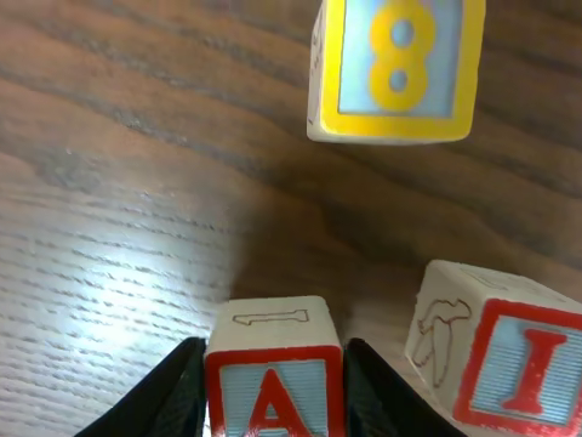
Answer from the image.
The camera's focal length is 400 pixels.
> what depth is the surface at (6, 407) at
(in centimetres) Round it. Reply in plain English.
Seen from the camera, the surface at (6, 407) lies at a depth of 11 centimetres.
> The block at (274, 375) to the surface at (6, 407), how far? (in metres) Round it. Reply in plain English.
In the real scene, the block at (274, 375) and the surface at (6, 407) are separated by 0.09 metres, point to point.
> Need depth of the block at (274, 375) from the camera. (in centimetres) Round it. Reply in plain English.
From the lens, the block at (274, 375) is about 8 centimetres away.
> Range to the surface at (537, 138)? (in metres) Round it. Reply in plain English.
Seen from the camera, the surface at (537, 138) lies at a depth of 0.11 metres.
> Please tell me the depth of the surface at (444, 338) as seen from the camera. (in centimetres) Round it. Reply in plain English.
Looking through the camera, the surface at (444, 338) is about 10 centimetres away.
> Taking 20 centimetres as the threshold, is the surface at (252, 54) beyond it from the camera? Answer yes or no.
no
